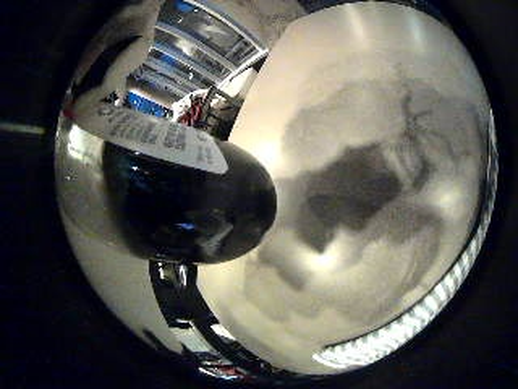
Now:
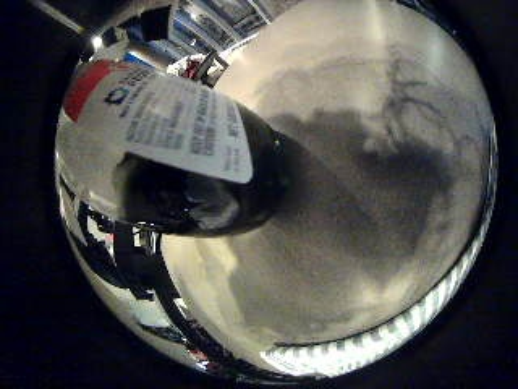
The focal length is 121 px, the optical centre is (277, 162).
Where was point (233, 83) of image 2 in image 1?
[248, 120]
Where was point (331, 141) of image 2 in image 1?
[355, 174]
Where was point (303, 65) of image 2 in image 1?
[314, 99]
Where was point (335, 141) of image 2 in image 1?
[358, 173]
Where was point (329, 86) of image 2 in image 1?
[343, 120]
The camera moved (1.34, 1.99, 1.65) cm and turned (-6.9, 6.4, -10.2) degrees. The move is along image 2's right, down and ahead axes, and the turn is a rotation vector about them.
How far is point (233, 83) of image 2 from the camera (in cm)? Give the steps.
In image 1: (248, 120)
Lens distortion: too large to triangulate
Estimated depth ≈ 15.9 cm
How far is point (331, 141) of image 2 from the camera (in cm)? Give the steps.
In image 1: (355, 174)
Lens distortion: too large to triangulate
Estimated depth ≈ 6.8 cm
